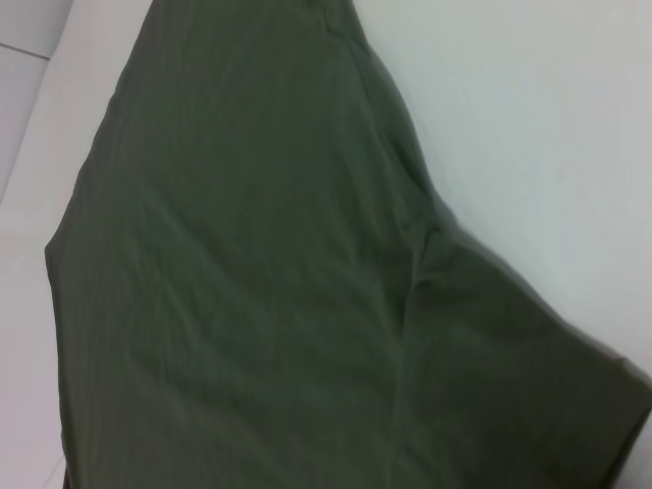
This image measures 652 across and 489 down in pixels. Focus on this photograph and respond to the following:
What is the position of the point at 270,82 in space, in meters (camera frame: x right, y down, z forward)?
(-0.037, -0.099, 0.373)

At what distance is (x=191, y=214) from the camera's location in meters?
0.442

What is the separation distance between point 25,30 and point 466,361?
0.875m

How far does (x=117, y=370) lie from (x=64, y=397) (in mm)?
148

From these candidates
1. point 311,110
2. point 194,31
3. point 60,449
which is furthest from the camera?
point 60,449

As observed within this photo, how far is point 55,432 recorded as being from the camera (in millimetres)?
664

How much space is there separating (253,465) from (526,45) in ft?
0.804

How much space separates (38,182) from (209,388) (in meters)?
0.628

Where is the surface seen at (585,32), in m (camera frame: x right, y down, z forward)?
(0.085, -0.072, 0.209)

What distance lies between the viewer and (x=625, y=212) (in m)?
0.189

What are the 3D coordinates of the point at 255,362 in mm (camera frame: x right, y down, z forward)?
(-42, 65, 344)

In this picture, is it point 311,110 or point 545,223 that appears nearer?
point 545,223

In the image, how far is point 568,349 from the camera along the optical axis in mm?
192

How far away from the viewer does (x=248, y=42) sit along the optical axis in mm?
405

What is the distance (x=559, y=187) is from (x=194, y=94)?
1.078 ft

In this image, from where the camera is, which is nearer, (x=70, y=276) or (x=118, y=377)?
(x=118, y=377)

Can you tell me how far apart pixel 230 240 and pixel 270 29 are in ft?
0.437

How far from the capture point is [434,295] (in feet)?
0.770

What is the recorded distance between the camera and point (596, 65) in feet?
0.669

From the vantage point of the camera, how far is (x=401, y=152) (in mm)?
268

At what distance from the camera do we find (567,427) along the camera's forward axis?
189mm

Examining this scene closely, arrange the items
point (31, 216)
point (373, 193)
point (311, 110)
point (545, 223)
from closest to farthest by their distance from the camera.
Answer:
1. point (545, 223)
2. point (373, 193)
3. point (311, 110)
4. point (31, 216)

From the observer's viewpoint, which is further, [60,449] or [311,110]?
[60,449]
